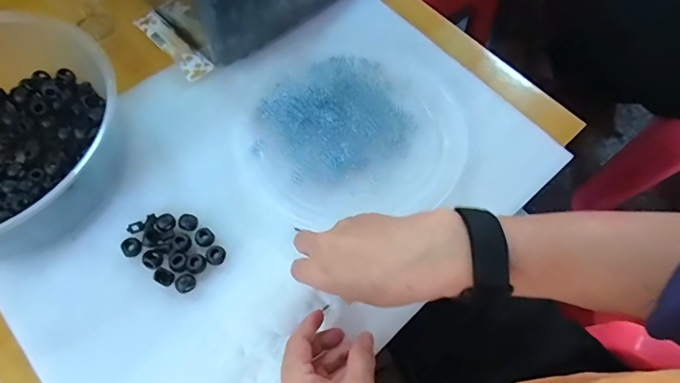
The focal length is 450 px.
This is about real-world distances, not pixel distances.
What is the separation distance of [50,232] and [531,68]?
3.325 feet

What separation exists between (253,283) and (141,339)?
0.348 ft

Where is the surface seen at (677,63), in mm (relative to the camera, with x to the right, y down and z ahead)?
(601, -229, 818)

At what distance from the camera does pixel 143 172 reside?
0.44m

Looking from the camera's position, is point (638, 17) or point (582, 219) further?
point (638, 17)

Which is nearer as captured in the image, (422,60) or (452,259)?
(452,259)

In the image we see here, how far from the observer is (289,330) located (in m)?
0.40

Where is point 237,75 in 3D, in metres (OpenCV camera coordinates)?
(-0.118, -0.132, 0.513)

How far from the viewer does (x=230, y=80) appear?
0.51 m

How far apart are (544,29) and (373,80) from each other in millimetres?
640

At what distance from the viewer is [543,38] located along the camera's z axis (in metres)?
0.99

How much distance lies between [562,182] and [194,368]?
96.9cm

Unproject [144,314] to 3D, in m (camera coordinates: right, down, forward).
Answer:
(-0.173, 0.109, 0.387)

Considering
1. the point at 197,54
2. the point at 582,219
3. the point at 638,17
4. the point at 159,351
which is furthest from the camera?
the point at 638,17

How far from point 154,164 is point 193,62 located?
0.457 feet

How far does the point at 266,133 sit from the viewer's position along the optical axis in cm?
47.8

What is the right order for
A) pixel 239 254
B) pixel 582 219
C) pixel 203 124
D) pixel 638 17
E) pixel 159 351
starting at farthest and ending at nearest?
pixel 638 17, pixel 203 124, pixel 239 254, pixel 159 351, pixel 582 219

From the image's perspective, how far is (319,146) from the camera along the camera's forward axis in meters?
0.47

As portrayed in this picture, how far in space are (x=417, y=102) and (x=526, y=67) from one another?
671mm

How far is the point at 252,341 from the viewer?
39.1 centimetres

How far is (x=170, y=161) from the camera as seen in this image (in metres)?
0.45

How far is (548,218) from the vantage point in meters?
0.33
